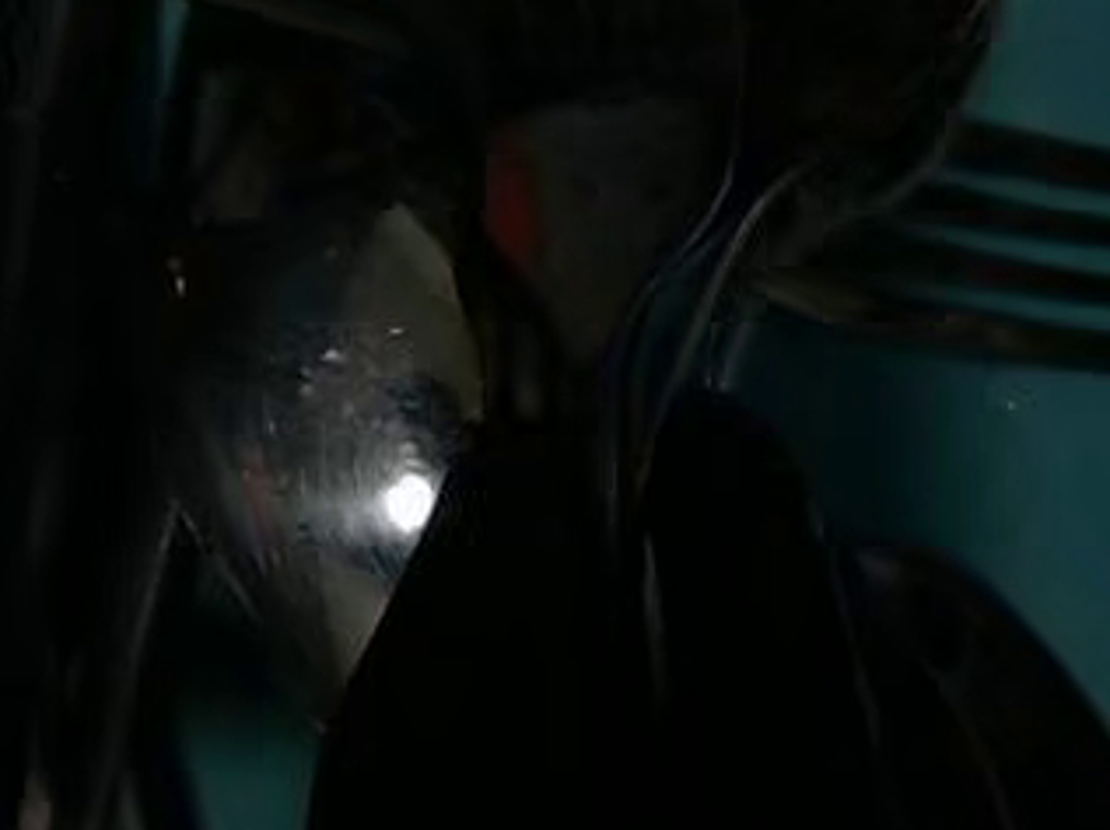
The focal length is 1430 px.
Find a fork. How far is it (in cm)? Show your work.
Position in the image: (901, 274)
Opposite edges: (1031, 363), (1074, 140)
Span in pixels = √((1074 - 1031)² + (363 - 140)²) = 227 px
True span ≈ 2.0 cm
Depth = focal length · true span / span in pixels = 1430 · 2.0 / 227 = 12.6 cm
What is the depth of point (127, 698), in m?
0.121
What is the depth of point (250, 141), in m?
0.133
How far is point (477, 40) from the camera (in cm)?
11.9
